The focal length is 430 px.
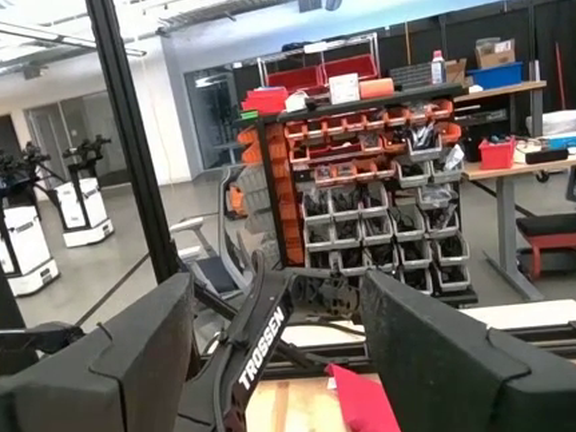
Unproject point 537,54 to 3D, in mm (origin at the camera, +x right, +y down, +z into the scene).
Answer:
(2589, -1694, 4849)

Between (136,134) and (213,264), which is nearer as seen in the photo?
(136,134)

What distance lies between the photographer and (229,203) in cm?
349.3

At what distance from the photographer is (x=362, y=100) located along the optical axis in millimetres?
2251

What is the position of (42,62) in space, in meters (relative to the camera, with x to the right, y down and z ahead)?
(-2.946, -1.846, 4.815)

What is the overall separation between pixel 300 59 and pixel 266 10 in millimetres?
935

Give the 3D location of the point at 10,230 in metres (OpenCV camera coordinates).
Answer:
(-2.413, 0.129, 3.457)

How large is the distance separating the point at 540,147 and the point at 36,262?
3.911 meters

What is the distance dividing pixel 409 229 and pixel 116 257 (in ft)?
10.556

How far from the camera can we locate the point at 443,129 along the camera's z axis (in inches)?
90.05

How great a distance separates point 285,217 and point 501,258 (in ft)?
4.434

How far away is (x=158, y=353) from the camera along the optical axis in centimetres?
7.1

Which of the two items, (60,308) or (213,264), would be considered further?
(60,308)

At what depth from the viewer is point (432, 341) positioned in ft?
0.251

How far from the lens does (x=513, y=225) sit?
2.752 m

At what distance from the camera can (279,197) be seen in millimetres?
2829

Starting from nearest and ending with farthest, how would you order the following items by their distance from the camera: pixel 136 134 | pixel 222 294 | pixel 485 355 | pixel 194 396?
1. pixel 485 355
2. pixel 194 396
3. pixel 136 134
4. pixel 222 294

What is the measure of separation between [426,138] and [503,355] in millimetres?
2319

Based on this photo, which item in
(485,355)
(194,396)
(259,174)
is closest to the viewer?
(485,355)

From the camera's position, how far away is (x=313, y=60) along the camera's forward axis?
4905mm

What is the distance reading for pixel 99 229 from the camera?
5038 mm

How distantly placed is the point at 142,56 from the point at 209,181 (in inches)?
71.44

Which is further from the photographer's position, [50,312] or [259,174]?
[50,312]
